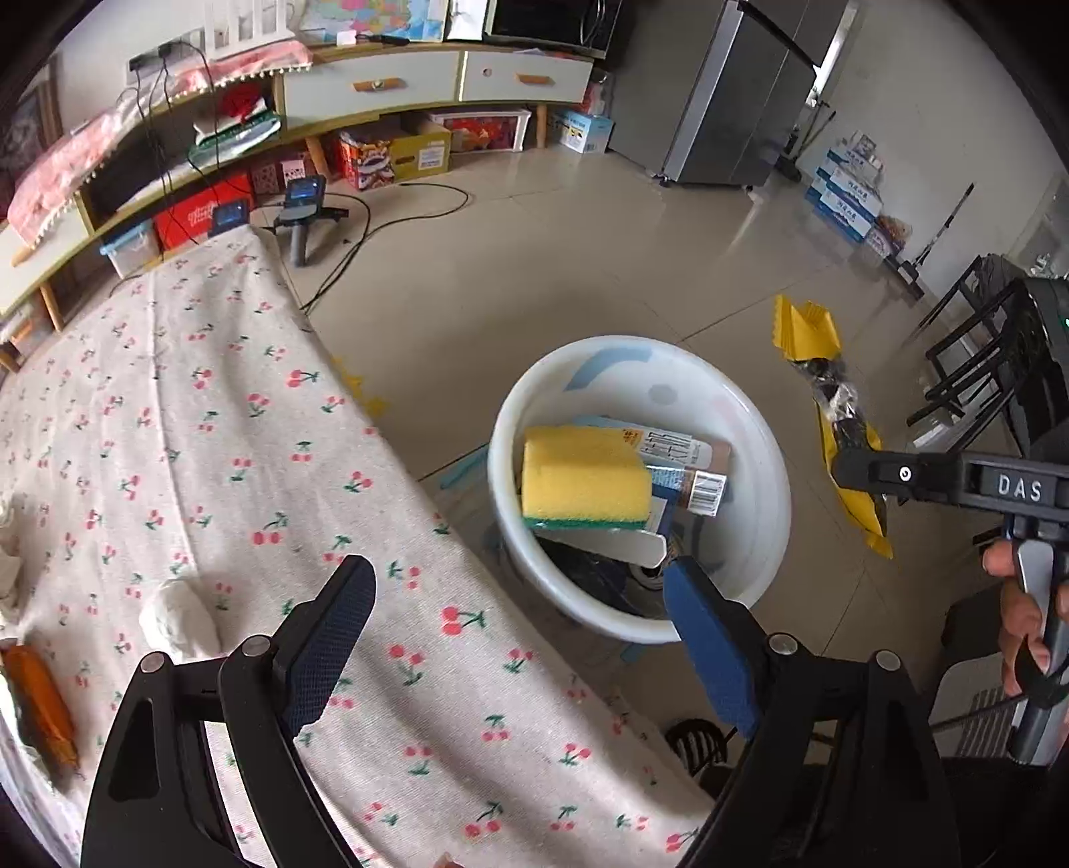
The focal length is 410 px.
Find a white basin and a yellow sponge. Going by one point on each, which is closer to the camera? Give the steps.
White basin: pixel (738, 427), depth ≈ 25.7 cm
Yellow sponge: pixel (581, 474), depth ≈ 20.5 cm
Depths: 20.5 < 25.7
Closer to the camera: yellow sponge
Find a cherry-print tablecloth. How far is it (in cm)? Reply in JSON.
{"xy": [234, 435], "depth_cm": 18.9}
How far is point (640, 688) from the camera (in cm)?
45.0
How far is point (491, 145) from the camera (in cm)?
113.9
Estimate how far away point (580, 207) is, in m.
1.01
